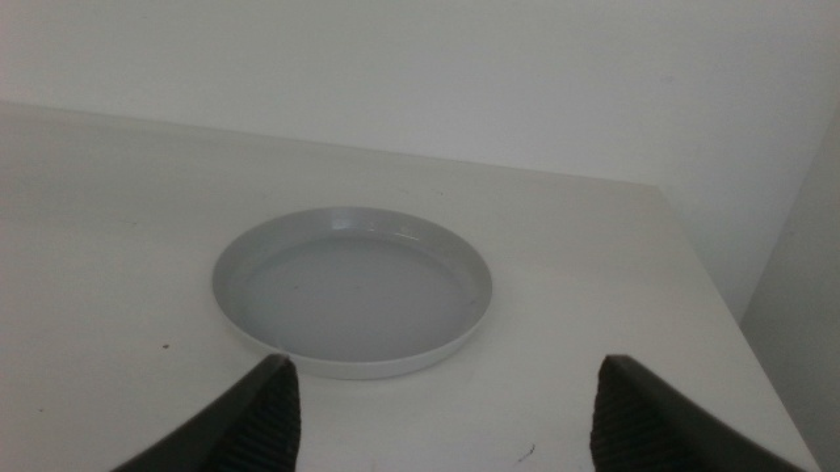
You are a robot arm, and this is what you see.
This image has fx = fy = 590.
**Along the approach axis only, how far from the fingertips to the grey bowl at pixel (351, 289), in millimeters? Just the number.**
276

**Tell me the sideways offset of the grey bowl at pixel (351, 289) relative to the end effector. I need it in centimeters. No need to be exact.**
left: 6

